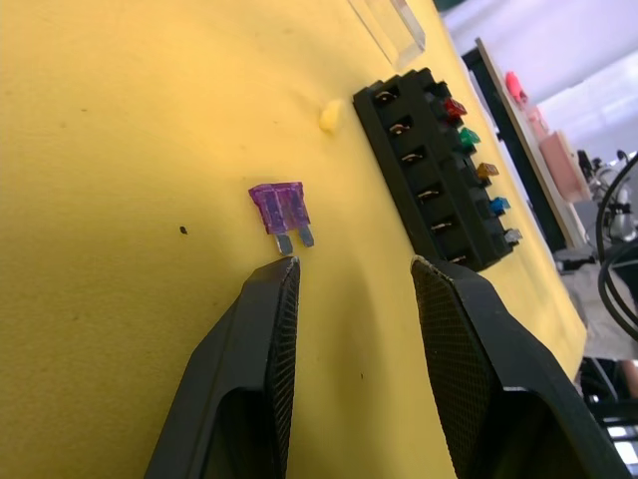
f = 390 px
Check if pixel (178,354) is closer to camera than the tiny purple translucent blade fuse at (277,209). yes
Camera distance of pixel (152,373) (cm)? approximately 7.1 cm
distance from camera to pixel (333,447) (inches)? approximately 3.5 in
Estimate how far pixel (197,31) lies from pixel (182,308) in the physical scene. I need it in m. approximately 0.084 m
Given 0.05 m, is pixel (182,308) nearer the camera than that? no
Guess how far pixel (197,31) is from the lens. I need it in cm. approximately 11.6 cm
